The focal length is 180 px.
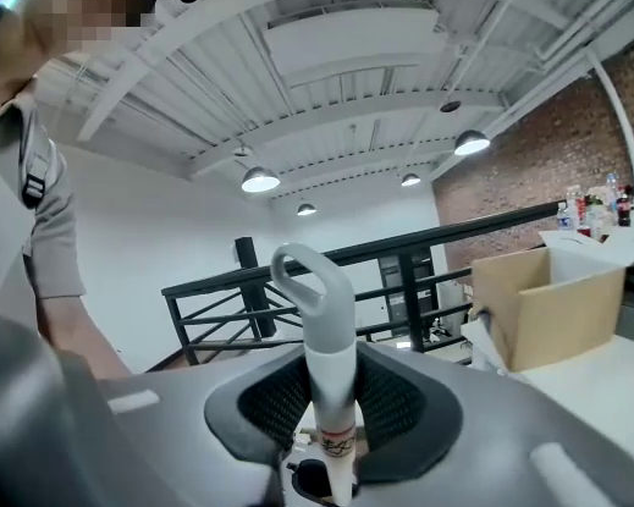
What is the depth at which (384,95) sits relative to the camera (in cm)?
212.2

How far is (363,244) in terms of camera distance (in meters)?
0.793

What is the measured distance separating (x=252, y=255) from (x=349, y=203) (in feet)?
14.986

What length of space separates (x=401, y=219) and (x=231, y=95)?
5.615 metres

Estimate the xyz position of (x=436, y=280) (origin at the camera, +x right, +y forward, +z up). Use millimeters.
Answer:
(556, 753, -128)

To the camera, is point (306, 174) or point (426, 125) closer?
point (426, 125)

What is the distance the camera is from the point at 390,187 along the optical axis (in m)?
5.696

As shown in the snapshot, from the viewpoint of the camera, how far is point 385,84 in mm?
1919

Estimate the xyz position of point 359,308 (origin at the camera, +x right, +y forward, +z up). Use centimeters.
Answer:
(147.1, 618.8, -193.3)

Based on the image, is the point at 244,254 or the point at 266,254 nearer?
the point at 244,254

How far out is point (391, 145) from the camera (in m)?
3.886

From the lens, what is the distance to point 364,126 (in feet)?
9.767

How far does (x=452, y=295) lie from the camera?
5.054 meters

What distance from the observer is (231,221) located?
399.3cm

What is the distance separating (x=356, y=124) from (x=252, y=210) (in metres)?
3.449

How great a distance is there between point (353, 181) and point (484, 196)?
12.882ft

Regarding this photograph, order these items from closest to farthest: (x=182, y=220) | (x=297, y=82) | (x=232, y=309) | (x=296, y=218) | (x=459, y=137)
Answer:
1. (x=297, y=82)
2. (x=459, y=137)
3. (x=182, y=220)
4. (x=232, y=309)
5. (x=296, y=218)

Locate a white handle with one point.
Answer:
(324, 347)
